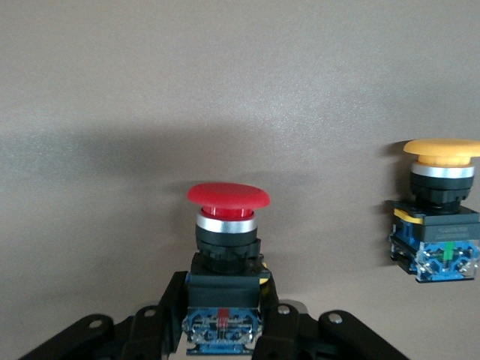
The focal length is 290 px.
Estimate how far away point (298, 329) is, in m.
0.106
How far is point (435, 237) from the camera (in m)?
0.150
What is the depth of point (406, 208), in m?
0.161
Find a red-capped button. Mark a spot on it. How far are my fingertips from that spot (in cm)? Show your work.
Where the fingertips would meet: at (222, 286), depth ≈ 16.4 cm
Red-capped button: at (227, 200), depth ≈ 12.4 cm
Forward = object depth - fingertip depth = 12.4 - 16.4 = -4.0 cm
Right of the fingertips ≈ 0.5 cm
Down from the fingertips ≈ -5.1 cm
Straight-line distance = √(forward² + right² + down²) = √((-4.0)² + 0.5² + (-5.1)²) = 6.5 cm
